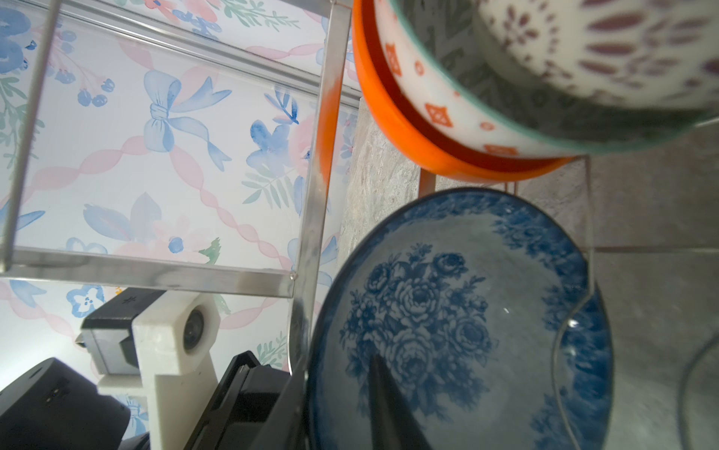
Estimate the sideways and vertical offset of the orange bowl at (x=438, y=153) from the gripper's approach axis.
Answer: Aligning the claw with the orange bowl at (x=438, y=153) in gripper coordinates takes 3.5 centimetres right and 6.9 centimetres up.
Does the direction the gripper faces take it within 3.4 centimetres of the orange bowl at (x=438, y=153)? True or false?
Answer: False
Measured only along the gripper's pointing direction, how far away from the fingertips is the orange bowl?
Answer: Projected onto the approach axis, the distance from the fingertips to the orange bowl comes to 2.5 centimetres.
